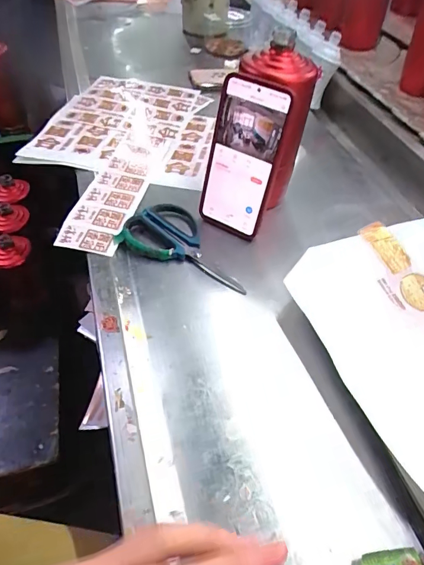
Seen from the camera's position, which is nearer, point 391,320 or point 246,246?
point 391,320

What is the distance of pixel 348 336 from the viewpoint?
0.400 meters

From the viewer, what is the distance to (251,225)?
495 millimetres

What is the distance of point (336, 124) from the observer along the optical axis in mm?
755

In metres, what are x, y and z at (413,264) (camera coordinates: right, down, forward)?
(0.216, -0.019, 0.447)

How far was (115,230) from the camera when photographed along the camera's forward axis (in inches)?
19.33

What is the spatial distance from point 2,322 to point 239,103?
0.655 m

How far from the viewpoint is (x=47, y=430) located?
0.734 meters

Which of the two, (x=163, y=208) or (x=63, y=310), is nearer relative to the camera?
(x=163, y=208)

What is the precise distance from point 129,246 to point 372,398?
297 millimetres

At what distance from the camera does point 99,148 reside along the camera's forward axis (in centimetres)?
60.8

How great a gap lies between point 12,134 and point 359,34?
2.622 ft

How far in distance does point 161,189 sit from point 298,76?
8.70 inches

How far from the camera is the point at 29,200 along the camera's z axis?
3.324ft

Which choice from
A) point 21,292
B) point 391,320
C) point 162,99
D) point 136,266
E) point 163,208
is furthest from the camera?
point 21,292

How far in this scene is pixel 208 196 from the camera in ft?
1.658

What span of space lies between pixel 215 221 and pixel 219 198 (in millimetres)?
32

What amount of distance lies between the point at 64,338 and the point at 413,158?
71.5cm

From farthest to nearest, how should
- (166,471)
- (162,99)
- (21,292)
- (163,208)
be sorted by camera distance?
(21,292) > (162,99) > (163,208) > (166,471)

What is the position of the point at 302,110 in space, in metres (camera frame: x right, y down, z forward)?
(0.097, -0.185, 0.448)

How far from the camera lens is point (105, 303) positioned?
16.73 inches

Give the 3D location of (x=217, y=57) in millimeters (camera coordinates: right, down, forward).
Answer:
(12, -548, 1015)

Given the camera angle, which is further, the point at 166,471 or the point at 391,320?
the point at 391,320
